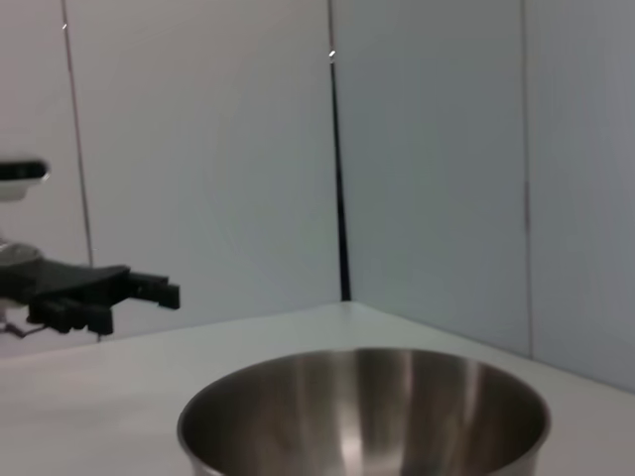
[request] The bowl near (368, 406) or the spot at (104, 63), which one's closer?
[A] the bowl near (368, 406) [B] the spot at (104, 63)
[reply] A
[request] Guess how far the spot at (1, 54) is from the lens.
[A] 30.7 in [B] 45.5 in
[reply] A
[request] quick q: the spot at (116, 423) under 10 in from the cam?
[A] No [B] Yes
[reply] A
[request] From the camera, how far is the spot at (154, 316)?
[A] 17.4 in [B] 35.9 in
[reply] B
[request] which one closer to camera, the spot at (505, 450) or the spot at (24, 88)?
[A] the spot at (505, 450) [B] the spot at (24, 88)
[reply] A
